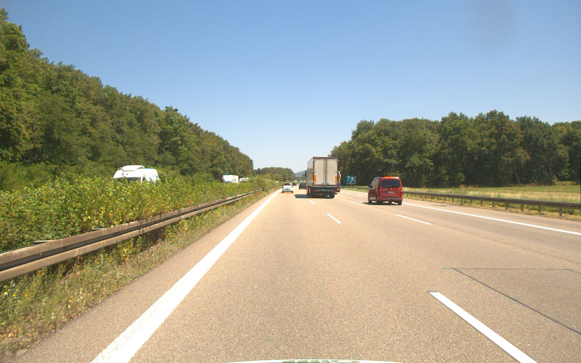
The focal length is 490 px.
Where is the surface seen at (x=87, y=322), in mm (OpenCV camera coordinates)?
(-2246, 1483, 5289)

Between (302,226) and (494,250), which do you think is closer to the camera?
(494,250)

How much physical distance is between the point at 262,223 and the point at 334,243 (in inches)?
250

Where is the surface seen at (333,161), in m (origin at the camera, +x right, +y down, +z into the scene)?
(3.81, -1.62, 48.26)

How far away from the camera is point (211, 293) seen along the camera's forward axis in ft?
22.1

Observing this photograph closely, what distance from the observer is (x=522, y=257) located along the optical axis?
1027 centimetres

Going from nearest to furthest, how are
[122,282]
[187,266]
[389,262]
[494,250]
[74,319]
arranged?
1. [74,319]
2. [122,282]
3. [187,266]
4. [389,262]
5. [494,250]

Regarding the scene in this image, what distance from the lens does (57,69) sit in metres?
76.2

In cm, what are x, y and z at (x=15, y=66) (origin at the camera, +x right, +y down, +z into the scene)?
(-3328, -1277, 5812)

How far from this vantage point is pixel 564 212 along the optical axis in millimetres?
24625

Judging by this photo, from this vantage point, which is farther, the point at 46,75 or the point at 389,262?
the point at 46,75

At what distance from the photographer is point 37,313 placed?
5.59m

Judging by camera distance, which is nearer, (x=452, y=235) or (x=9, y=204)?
(x=9, y=204)

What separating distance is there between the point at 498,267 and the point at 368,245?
3597 mm

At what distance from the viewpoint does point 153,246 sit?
1155cm

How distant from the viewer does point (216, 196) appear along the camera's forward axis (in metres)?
22.0

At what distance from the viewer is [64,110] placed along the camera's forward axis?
63.3m

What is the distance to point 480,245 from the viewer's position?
12137mm

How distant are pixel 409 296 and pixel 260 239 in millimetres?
6777

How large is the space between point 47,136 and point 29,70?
10631mm

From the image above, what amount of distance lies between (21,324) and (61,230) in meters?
2.82

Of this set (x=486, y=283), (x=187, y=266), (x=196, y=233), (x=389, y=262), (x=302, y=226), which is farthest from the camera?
(x=302, y=226)

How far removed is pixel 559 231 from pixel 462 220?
14.5ft
